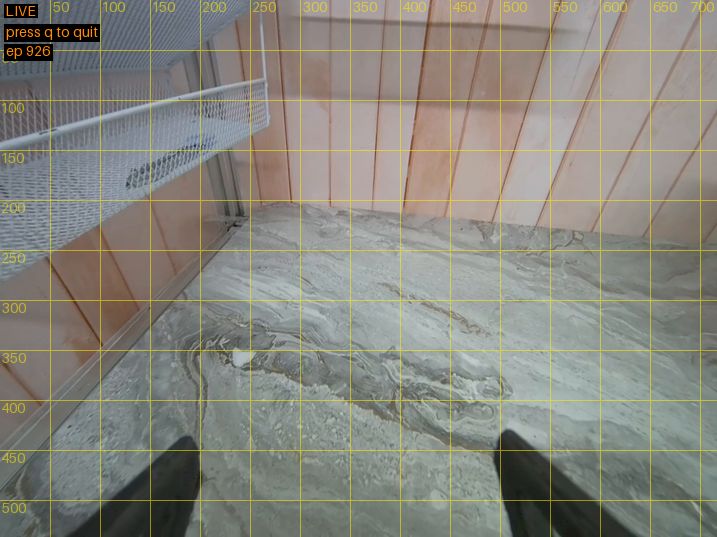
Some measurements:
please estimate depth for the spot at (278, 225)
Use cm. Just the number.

44.6

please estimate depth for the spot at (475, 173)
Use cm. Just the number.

45.0

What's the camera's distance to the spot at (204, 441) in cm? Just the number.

20.3

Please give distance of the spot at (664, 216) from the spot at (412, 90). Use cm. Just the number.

39.1

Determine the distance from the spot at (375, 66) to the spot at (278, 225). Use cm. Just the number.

23.8

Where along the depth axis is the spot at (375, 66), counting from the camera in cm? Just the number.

40.1

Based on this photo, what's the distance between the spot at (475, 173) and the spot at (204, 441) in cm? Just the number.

44.4

